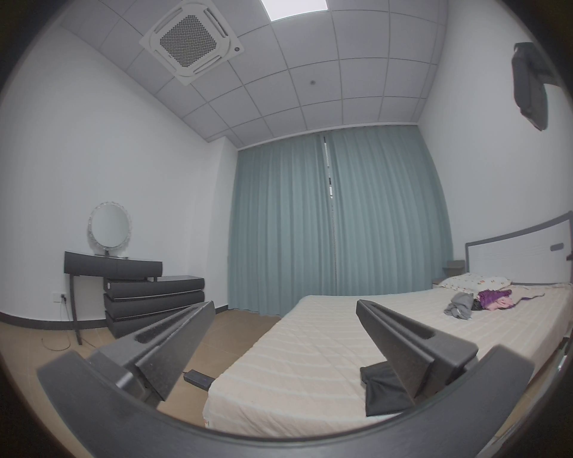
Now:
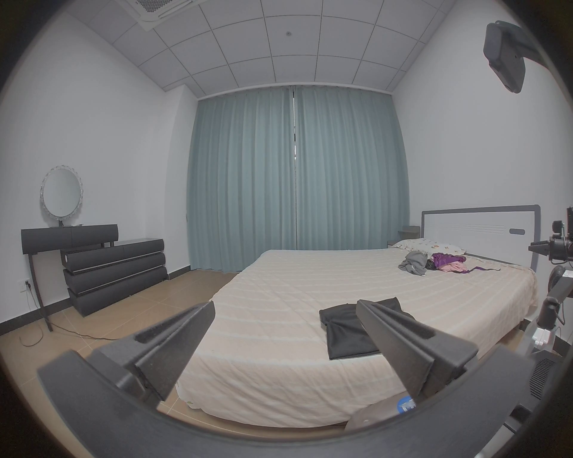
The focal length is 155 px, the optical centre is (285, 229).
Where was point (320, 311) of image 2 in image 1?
[361, 369]
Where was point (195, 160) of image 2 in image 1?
[236, 205]
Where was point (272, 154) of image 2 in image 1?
[309, 199]
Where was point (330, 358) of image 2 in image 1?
[367, 415]
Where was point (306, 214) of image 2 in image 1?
[345, 257]
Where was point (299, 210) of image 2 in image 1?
[338, 254]
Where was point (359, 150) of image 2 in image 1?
[394, 187]
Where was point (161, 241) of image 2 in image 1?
[202, 280]
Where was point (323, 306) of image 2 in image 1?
[364, 363]
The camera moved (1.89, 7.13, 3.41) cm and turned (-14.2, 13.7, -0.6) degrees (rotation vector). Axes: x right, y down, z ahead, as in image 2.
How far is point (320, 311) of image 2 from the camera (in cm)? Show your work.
In image 1: (361, 369)
Lens distortion: too large to triangulate
Estimated depth ≈ 48.6 cm
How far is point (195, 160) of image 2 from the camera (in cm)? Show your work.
In image 1: (236, 205)
Lens distortion: too large to triangulate
Estimated depth ≈ 205.7 cm
